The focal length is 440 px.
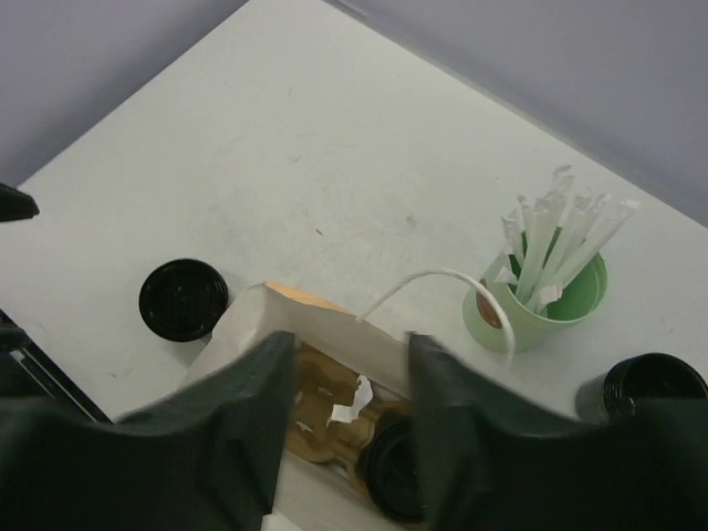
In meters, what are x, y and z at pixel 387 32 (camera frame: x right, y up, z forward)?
(0.063, 0.402, 0.752)

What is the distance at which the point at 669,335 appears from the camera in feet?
1.830

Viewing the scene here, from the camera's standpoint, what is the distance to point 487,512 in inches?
2.48

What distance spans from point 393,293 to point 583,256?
9.20 inches

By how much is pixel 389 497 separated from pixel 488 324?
0.708 feet

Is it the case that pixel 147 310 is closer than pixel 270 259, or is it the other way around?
pixel 147 310

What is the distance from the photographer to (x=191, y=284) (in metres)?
0.487

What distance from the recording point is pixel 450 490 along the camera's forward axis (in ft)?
0.276

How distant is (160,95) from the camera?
69.3 cm

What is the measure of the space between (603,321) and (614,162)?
261mm

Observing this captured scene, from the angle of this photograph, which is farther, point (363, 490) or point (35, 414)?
point (363, 490)

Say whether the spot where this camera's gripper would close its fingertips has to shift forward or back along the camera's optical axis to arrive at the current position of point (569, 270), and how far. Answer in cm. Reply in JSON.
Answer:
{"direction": "forward", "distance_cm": 29.0}

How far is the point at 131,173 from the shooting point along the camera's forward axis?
0.640m

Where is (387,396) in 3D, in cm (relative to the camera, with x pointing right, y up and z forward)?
(4.1, -15.1, 49.5)

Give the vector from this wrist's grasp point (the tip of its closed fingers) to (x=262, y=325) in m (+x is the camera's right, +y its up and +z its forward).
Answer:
(-0.063, -0.027, 0.172)

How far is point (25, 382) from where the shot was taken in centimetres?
51.7

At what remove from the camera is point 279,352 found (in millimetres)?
118

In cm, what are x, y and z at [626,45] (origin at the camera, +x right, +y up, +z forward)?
(34.1, 27.0, 53.3)

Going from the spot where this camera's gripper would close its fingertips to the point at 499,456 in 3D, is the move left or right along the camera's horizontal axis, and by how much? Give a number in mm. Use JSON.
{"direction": "right", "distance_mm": 22}

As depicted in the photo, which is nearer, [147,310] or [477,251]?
[147,310]

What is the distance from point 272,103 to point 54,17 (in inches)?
12.06

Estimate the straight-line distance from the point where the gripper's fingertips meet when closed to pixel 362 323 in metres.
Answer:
0.147

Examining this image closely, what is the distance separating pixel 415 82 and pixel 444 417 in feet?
2.314

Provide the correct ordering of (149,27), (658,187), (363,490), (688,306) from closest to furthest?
(363,490)
(688,306)
(658,187)
(149,27)

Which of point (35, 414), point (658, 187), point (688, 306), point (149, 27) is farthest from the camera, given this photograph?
point (149, 27)

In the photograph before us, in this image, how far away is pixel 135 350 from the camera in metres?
0.545

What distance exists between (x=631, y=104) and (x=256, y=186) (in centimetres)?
53.1
